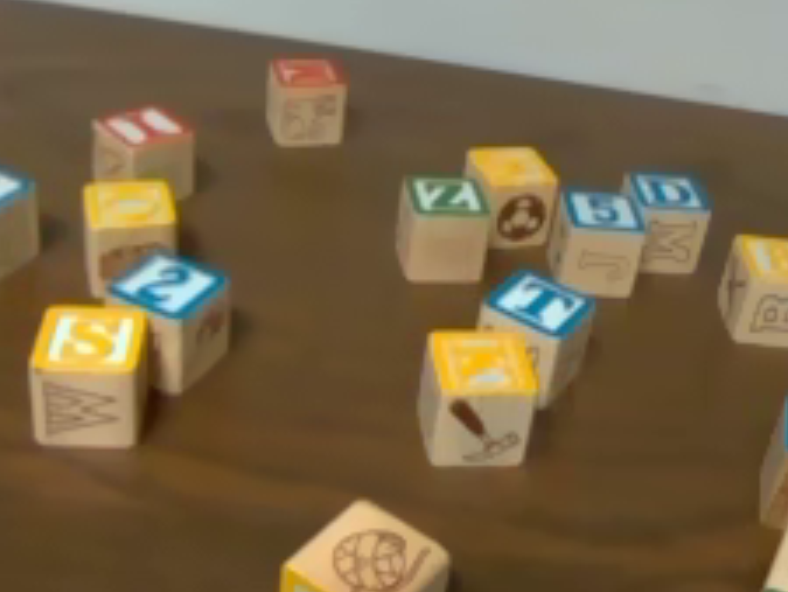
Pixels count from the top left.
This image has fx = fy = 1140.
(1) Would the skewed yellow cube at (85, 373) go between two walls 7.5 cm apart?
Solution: Yep
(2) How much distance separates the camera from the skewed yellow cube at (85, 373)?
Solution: 322 mm
